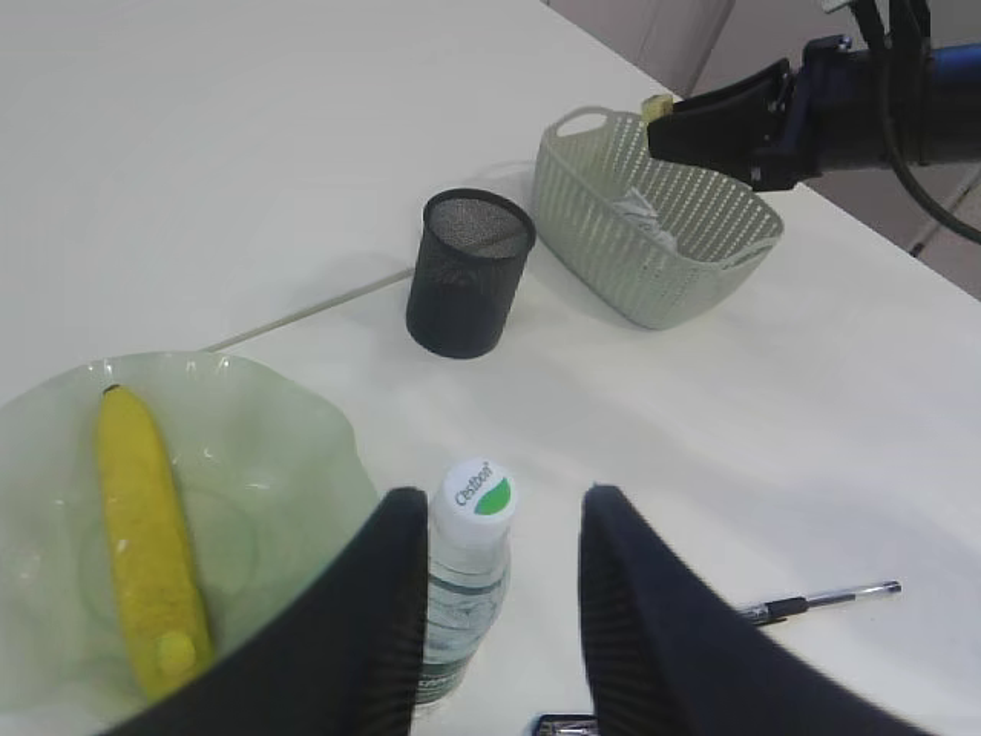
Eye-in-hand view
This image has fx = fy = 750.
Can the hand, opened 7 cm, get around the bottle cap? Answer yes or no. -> Yes
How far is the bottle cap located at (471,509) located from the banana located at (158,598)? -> 18.6 cm
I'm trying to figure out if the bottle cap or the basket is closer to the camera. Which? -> The bottle cap
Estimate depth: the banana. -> 37.0 cm
